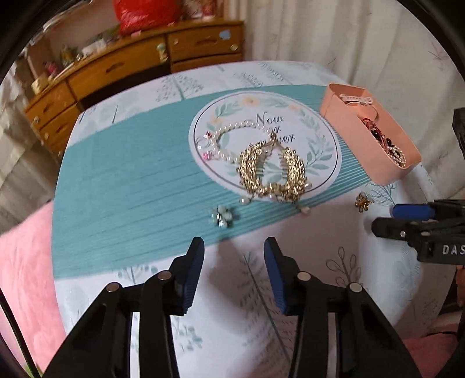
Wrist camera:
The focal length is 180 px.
the small pale-green flower-shaped earring distance from viewpoint ... 16.4 centimeters
the small pale-green flower-shaped earring physical width ... 2.0 centimeters
